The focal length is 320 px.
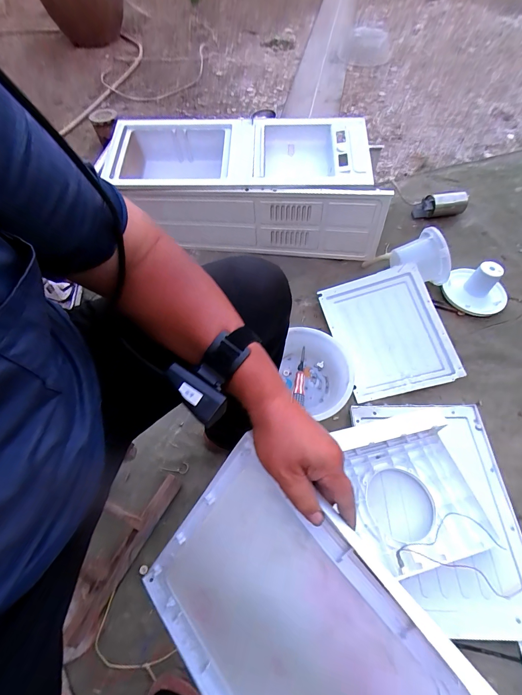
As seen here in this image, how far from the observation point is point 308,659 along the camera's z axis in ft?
1.118

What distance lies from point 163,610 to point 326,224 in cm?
102.7

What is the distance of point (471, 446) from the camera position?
0.735 metres

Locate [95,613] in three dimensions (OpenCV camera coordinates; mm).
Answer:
(-316, 509, 601)

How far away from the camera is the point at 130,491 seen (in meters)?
0.713

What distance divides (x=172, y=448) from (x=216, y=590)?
367mm

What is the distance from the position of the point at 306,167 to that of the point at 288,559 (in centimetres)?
117.5

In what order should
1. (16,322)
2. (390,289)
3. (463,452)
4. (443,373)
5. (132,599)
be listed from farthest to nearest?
1. (390,289)
2. (443,373)
3. (463,452)
4. (132,599)
5. (16,322)

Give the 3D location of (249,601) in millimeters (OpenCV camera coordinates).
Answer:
(-15, 321, 398)

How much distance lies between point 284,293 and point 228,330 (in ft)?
0.590

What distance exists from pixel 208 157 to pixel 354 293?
73.6 cm

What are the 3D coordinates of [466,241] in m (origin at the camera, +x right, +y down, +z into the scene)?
(0.708, -0.366, 1.108)

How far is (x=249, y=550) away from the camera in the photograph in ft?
1.307

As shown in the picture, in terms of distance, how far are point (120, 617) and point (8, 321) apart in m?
0.679

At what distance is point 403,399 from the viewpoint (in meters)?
0.817

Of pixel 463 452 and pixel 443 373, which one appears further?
pixel 443 373

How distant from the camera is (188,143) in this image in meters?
1.158

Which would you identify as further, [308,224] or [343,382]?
[308,224]

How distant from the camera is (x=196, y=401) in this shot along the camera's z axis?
0.318 meters

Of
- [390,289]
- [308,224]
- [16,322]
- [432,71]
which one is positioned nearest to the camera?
[16,322]

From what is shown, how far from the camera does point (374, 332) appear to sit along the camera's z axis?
91.4 centimetres

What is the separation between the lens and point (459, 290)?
3.142ft

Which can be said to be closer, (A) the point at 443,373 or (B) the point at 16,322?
(B) the point at 16,322
